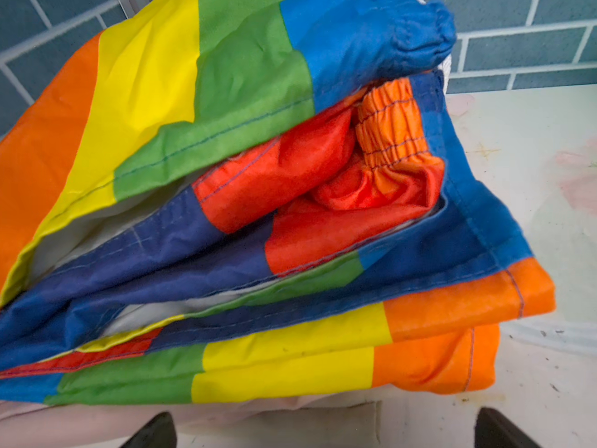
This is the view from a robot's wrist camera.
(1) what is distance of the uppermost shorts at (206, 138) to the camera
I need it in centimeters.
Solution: 9.5 centimeters.
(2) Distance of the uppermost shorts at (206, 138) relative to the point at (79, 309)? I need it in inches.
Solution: 3.1 inches.
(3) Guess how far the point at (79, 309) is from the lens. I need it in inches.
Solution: 4.6 inches.
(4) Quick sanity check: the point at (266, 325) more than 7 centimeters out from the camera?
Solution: Yes.
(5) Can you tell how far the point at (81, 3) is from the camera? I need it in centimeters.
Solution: 35.2 centimeters.
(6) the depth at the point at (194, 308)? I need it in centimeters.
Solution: 11.8 centimeters.
